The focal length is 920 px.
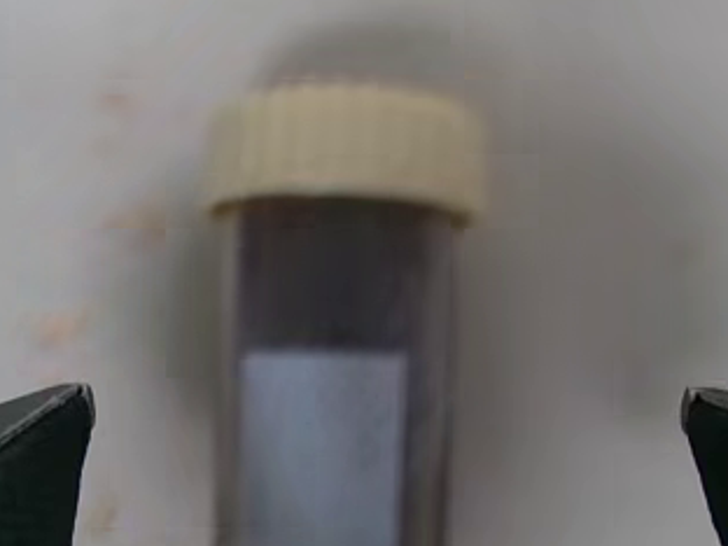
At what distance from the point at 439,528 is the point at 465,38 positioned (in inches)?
2.51

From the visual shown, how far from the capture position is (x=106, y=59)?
0.132m

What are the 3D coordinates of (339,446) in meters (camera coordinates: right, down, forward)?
(-0.003, 0.019, 0.099)

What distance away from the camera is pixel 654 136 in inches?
4.84

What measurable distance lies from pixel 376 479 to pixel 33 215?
66mm

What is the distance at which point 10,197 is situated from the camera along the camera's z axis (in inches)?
5.16

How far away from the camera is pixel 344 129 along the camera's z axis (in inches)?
3.97

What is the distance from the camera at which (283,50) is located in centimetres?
12.8

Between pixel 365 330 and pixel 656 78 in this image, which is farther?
pixel 656 78

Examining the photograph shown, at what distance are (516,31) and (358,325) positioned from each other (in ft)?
0.164

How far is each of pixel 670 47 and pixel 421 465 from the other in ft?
0.214

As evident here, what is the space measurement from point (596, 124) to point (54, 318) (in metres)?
0.078

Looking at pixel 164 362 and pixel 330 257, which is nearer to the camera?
pixel 330 257

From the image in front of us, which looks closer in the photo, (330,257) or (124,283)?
(330,257)

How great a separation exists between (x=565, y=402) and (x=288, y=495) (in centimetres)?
3.7

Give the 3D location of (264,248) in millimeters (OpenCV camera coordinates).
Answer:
(-11, -3, 102)

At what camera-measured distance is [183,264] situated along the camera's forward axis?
12.7 cm

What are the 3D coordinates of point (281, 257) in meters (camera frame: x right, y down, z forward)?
(-0.009, -0.002, 0.101)

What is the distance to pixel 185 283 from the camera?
4.98 inches

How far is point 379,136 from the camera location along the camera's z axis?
101 mm

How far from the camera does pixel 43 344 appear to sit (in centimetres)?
12.8
